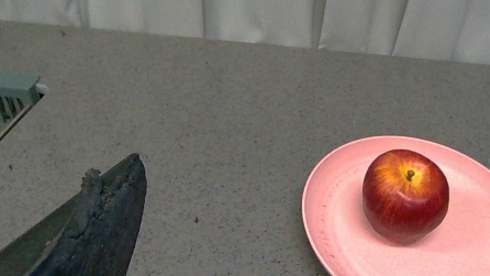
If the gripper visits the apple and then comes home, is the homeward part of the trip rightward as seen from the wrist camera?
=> no
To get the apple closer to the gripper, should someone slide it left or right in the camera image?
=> left
